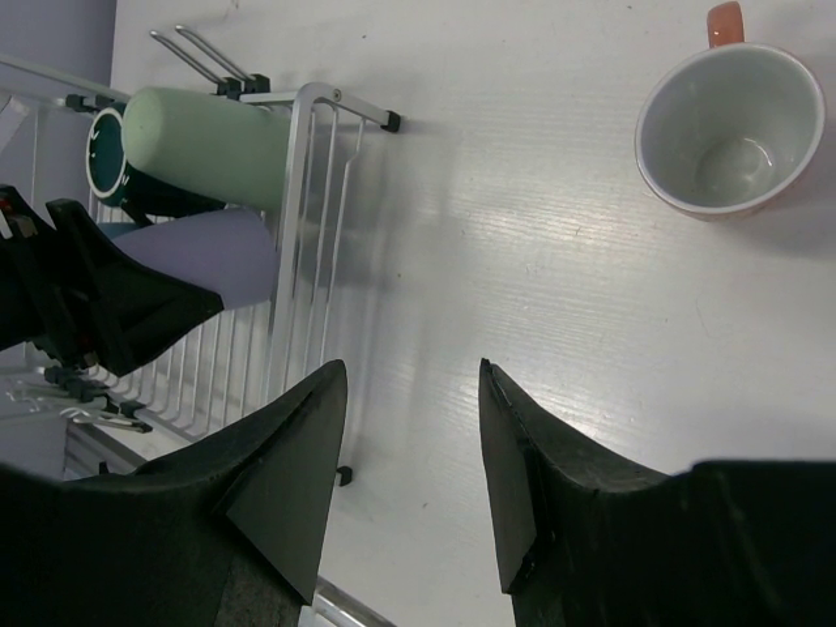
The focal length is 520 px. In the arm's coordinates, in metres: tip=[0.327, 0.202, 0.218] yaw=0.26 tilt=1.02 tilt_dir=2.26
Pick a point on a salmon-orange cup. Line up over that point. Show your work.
Salmon-orange cup: pixel (729, 124)
Going straight down, the gripper lands at: (608, 342)
Error right in the picture ~ 0.069 m
Error up in the picture ~ 0.113 m
Picture right, in the arm's axes = (cos(yaw), sin(yaw)) = (cos(0.26), sin(0.26)) = (0.966, 0.257)
Picture up, in the arm's axes = (-sin(yaw), cos(yaw)) = (-0.257, 0.966)
Move = error right * picture right + error up * picture up = 0.069 * (0.966, 0.257) + 0.113 * (-0.257, 0.966) = (0.038, 0.127) m
Goal = tip + move = (0.327, 0.202) + (0.038, 0.127) = (0.365, 0.329) m
Length of the move = sqrt(0.038**2 + 0.127**2) = 0.133 m
Lined up before moving (within 0.02 m)? 0.133 >= 0.02, so no
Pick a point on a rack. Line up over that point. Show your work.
Rack: pixel (307, 261)
Going straight down, the gripper lands at: (608, 342)
Error right in the picture ~ -0.262 m
Error up in the picture ~ 0.065 m
Picture right, in the arm's axes = (cos(yaw), sin(yaw)) = (cos(0.26), sin(0.26)) = (0.966, 0.257)
Picture up, in the arm's axes = (-sin(yaw), cos(yaw)) = (-0.257, 0.966)
Move = error right * picture right + error up * picture up = -0.262 * (0.966, 0.257) + 0.065 * (-0.257, 0.966) = (-0.270, -0.005) m
Goal = tip + move = (0.327, 0.202) + (-0.270, -0.005) = (0.057, 0.197) m
Length of the move = sqrt((-0.270)**2 + (-0.005)**2) = 0.270 m
Lined up before moving (within 0.02 m)? 0.270 >= 0.02, so no
